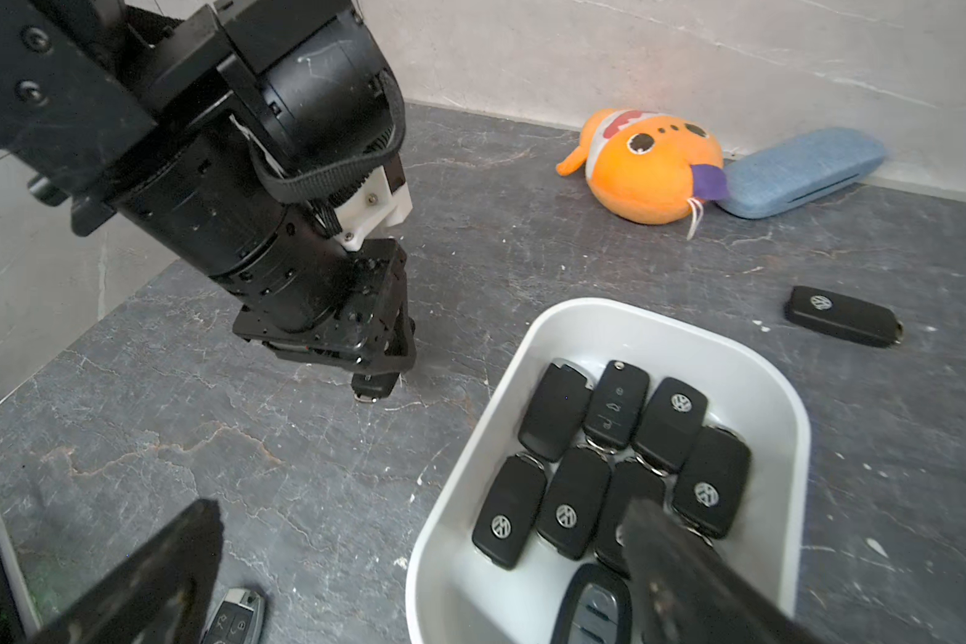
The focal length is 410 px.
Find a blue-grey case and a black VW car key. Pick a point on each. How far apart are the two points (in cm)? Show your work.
Blue-grey case: pixel (809, 166), depth ≈ 39.4 cm
Black VW car key: pixel (711, 482), depth ≈ 26.7 cm
Gap in the image plane ≈ 28.7 cm
Depth gap = 39.4 - 26.7 = 12.7 cm
Distance = √(gap in the image plane² + depth gap²) = √(28.7² + 12.7²) = 31.4 cm
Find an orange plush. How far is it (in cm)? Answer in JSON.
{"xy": [649, 156], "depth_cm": 37.7}
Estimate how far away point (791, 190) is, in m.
0.389
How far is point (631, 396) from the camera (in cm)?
31.1
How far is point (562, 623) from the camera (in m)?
0.240
